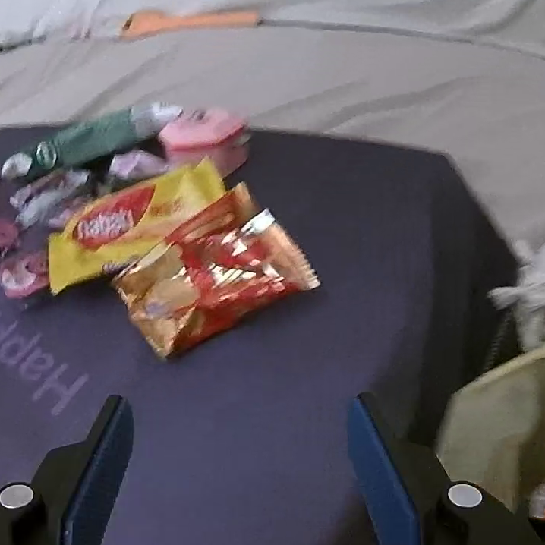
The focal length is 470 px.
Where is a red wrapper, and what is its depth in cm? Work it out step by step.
Pixel: (231, 259)
Edges: (141, 329), (285, 230)
Size in pixels = √((285 - 141)² + (329 - 230)²) = 175 px
True size ≈ 8.8 cm
Depth = focal length × true size / size in pixels = 470 × 8.8 / 175 = 23.6 cm
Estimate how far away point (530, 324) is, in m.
0.276
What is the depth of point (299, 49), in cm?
66.8
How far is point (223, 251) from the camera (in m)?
0.236
